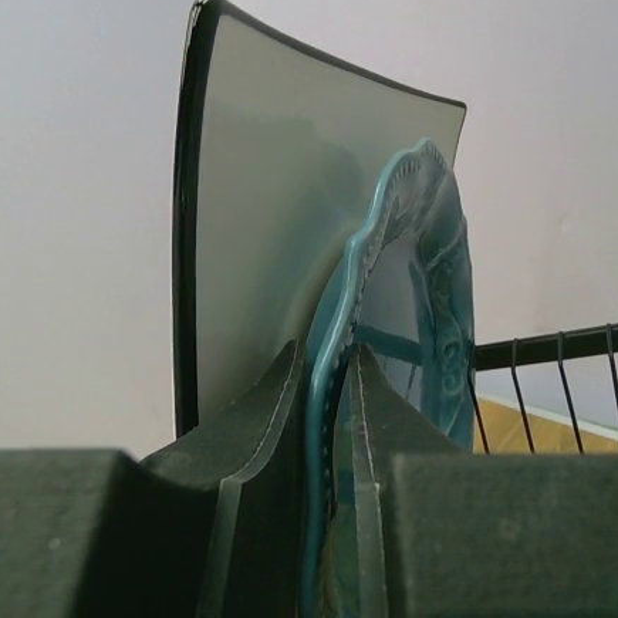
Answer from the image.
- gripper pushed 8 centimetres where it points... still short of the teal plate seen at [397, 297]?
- No
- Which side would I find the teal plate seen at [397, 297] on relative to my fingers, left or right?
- Right
